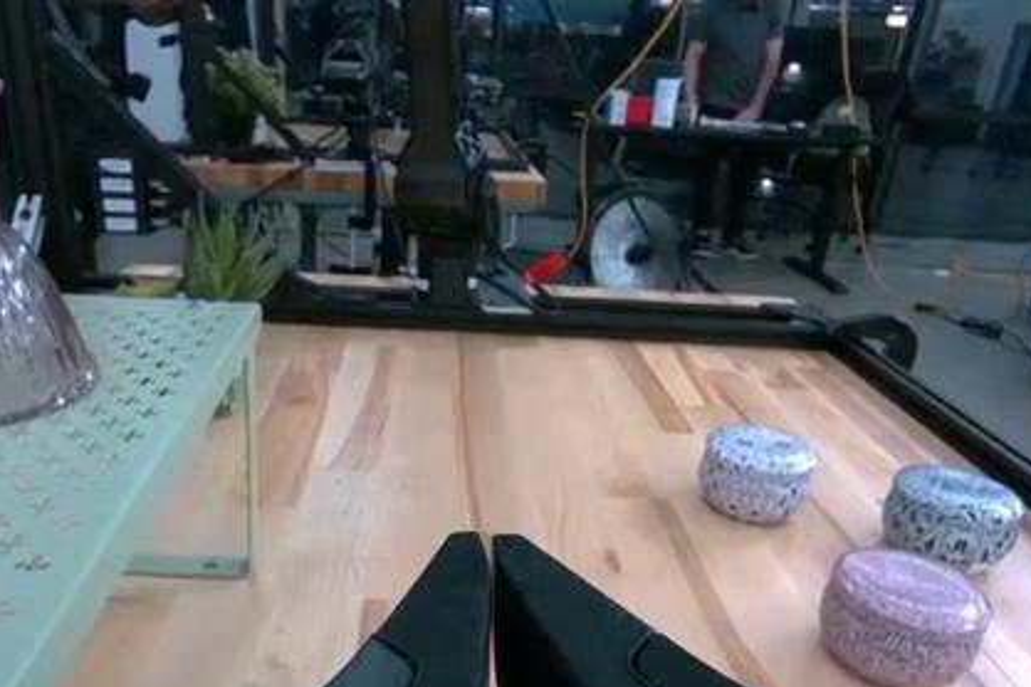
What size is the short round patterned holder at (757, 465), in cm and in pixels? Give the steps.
Physical span: about 5.8 cm
Opposite edges: (704, 460), (809, 489)
Apparent span = sqrt((809 - 704)^2 + (489 - 460)^2) = 109 px
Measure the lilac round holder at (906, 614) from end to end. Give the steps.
Physical span: about 6.0 cm
Opposite edges: (879, 684), (924, 558)
Apparent span = sqrt((924 - 879)^2 + (684 - 558)^2) = 134 px
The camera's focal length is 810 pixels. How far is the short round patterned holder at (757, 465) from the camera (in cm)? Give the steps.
Depth = focal length * physical span / apparent span = 810 * 5.8 / 109 = 43.1 cm
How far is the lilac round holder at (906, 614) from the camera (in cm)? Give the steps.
Depth = focal length * physical span / apparent span = 810 * 6.0 / 134 = 36.3 cm
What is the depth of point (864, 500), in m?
0.496
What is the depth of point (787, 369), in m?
0.703
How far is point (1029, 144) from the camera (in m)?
4.414
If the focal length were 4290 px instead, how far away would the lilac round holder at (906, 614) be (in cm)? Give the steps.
Depth = focal length * physical span / apparent span = 4290 * 6.0 / 134 = 192.1 cm
